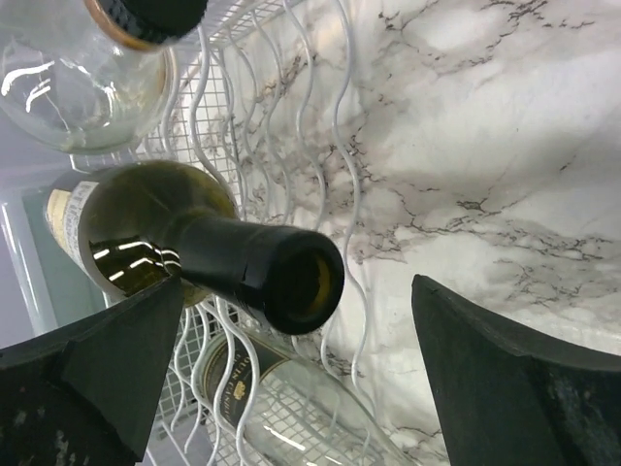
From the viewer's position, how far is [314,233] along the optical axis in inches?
3.94

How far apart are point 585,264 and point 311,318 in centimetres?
13.8

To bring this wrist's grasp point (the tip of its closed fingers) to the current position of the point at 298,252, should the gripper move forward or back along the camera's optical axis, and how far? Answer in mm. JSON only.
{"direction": "back", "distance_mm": 53}

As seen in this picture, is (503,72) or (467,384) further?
(503,72)

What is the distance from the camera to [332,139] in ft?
0.92

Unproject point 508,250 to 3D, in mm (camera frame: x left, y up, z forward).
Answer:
(-100, -8, 194)

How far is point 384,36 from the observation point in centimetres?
22.3

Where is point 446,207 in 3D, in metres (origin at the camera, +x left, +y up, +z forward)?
(-0.076, 0.016, 0.217)

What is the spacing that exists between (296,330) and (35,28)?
0.17 meters

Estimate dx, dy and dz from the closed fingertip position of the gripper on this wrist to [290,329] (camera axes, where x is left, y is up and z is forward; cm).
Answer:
(0.0, -0.5, -4.9)

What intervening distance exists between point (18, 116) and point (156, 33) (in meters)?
0.13

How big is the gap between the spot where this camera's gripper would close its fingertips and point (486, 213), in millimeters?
113

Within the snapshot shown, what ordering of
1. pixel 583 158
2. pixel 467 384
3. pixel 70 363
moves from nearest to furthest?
pixel 70 363
pixel 467 384
pixel 583 158

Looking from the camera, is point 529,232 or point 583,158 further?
point 529,232

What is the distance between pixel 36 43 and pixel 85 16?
3.0 cm

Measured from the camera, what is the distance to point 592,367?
61mm

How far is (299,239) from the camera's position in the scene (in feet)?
0.32

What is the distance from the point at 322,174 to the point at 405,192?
0.08 meters

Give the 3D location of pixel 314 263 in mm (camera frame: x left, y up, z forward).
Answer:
(0, -7, 101)

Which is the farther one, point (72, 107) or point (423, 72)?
point (423, 72)

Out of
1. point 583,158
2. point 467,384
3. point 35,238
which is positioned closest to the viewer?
point 467,384

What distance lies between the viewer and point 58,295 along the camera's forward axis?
1.541 ft

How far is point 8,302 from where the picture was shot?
22.61 inches

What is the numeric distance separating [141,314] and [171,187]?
0.226ft

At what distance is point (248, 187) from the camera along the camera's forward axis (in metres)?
0.40

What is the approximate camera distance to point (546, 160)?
0.559 ft

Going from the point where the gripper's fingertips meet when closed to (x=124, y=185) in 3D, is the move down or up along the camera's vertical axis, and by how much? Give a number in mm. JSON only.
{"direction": "up", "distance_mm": 41}
